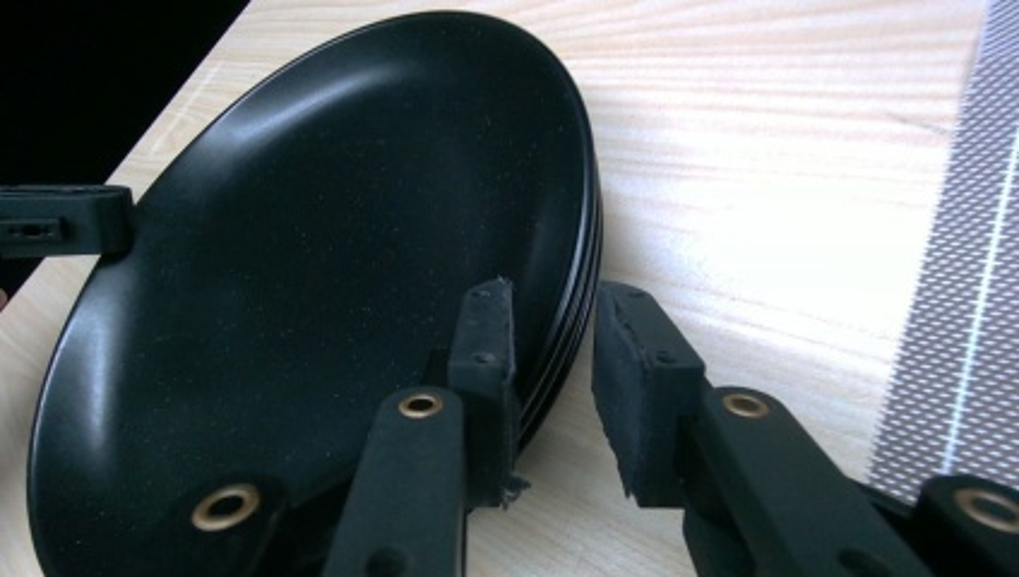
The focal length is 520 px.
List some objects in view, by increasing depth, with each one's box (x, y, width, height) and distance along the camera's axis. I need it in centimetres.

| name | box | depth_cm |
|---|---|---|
| gray woven placemat | [870, 0, 149, 500] | 11.6 |
| black plate | [29, 12, 572, 563] | 21.0 |

